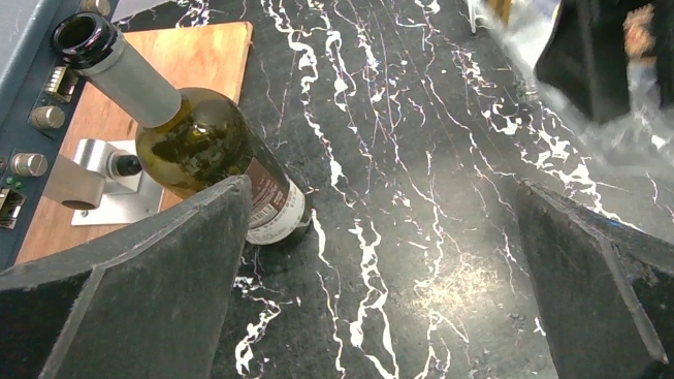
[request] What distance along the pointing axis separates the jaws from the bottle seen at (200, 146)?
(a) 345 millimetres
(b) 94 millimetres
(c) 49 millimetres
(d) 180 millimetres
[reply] b
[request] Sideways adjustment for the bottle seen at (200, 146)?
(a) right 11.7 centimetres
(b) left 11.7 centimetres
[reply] b
